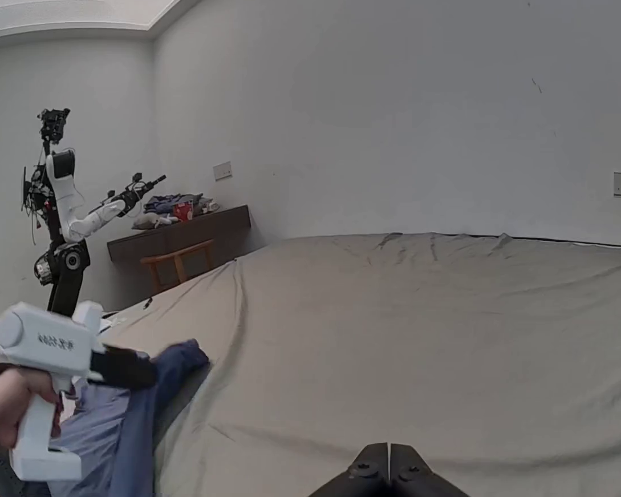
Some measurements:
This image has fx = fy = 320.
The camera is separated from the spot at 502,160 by 114.6 cm.
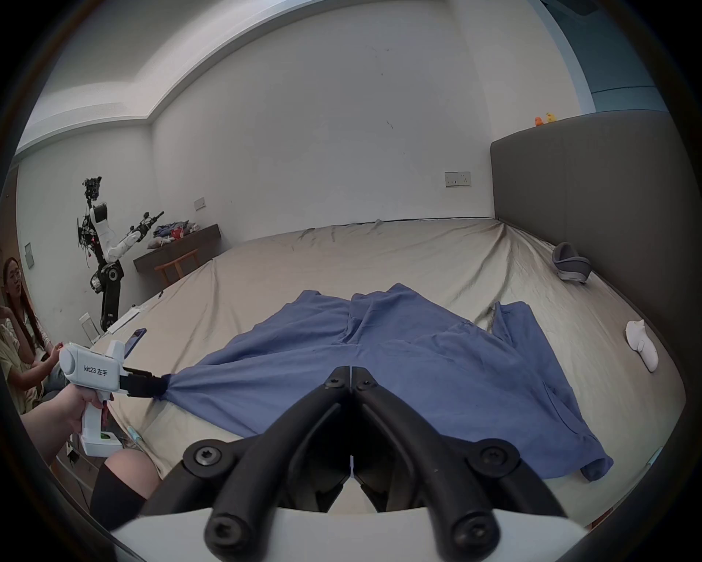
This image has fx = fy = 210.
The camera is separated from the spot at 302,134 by 119.6 cm.
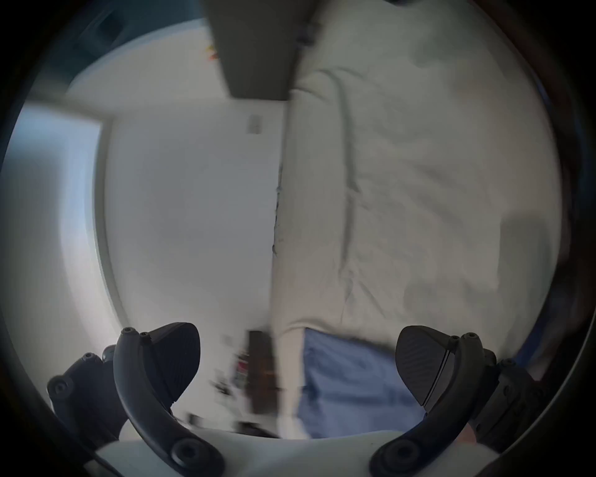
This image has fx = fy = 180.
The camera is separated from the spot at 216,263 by 146.0 cm.
